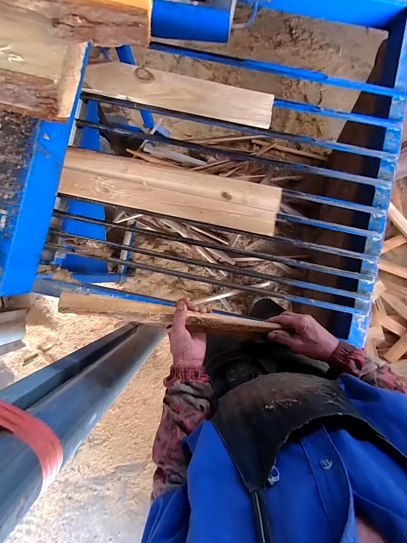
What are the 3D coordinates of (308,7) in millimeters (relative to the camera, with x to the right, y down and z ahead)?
(268, -674, 600)

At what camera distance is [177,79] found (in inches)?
20.40

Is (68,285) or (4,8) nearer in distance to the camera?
(4,8)

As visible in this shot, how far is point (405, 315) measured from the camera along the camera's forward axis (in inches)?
51.86

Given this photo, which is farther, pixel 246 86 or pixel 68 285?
pixel 246 86

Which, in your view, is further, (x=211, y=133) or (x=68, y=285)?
(x=211, y=133)

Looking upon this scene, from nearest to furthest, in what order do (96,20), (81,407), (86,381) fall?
(96,20) < (81,407) < (86,381)

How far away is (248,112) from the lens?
0.523m

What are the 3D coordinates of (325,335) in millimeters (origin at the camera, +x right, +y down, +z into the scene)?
(224, 116, 431)

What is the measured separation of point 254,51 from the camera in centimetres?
144.8

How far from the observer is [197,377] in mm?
447

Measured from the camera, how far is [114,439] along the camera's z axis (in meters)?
1.402

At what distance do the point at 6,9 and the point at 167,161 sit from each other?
1.004 meters

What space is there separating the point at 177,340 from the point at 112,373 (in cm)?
27.2

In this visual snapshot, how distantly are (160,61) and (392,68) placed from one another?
52.06 inches

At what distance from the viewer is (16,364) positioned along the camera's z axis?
1.386 meters

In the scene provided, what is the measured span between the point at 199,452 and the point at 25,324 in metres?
1.430

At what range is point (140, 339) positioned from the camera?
830 mm

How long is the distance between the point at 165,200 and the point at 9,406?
1.478 ft

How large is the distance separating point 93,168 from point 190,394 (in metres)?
0.505

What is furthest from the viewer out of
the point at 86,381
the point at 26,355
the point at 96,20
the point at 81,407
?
the point at 26,355

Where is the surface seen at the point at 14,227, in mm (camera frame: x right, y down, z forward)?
(-321, -74, 400)

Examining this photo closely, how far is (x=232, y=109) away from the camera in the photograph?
1.719 feet
